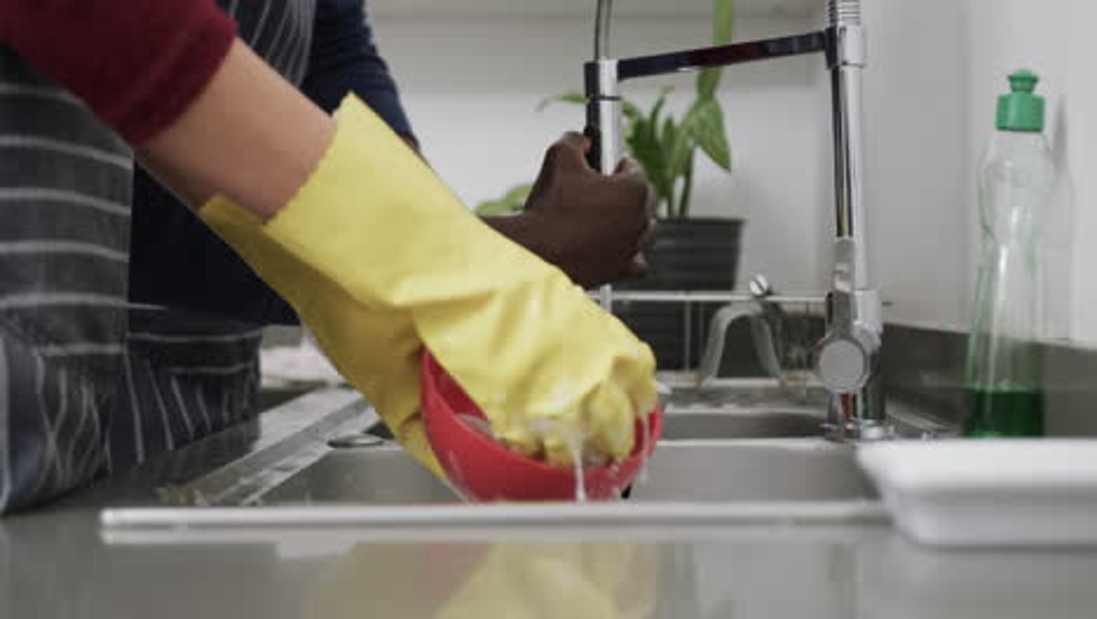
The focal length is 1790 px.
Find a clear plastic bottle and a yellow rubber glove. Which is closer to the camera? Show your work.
Clear plastic bottle: pixel (1011, 268), depth ≈ 123.2 cm
Yellow rubber glove: pixel (441, 301), depth ≈ 91.0 cm
Compare the depths: 91.0 < 123.2
Closer: yellow rubber glove
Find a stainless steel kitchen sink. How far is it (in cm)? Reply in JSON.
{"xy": [659, 481], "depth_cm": 135.2}
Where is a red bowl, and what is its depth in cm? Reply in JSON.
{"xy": [507, 465], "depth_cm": 91.3}
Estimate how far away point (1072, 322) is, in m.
1.260
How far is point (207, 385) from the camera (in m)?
1.325
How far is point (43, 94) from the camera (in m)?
0.948
